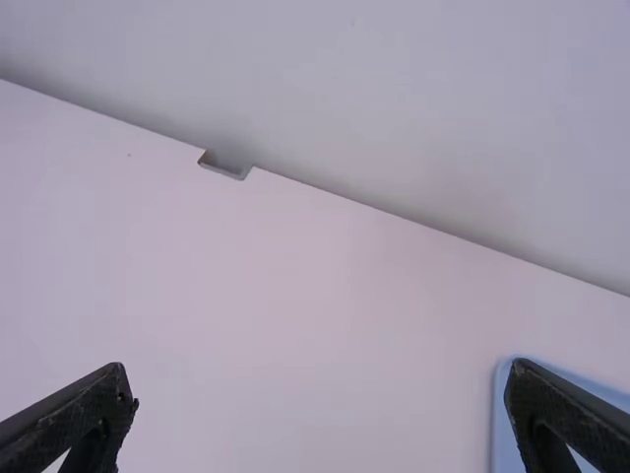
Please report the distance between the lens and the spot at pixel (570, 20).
31.1 cm, roughly.
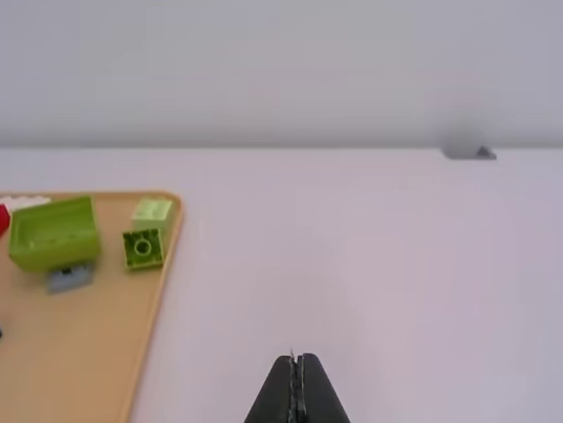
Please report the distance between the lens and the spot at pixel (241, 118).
55.8 cm, roughly.
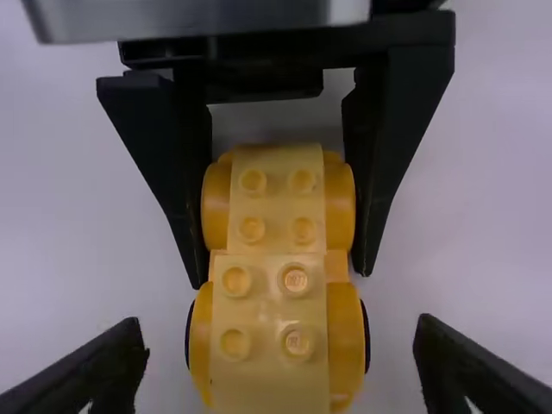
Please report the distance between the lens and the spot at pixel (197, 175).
12.0 cm, roughly.
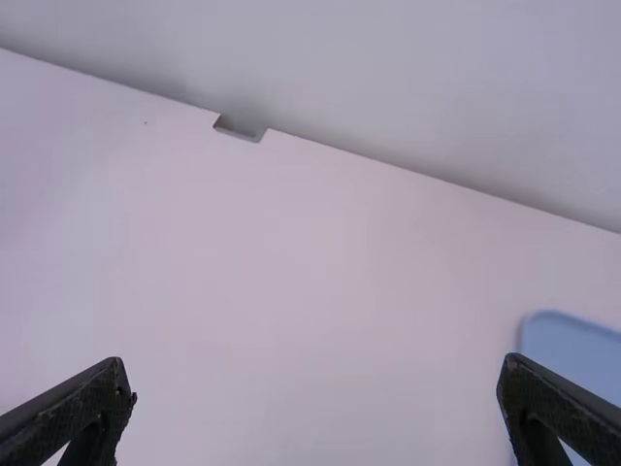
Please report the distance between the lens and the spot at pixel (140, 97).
50.0 cm, roughly.
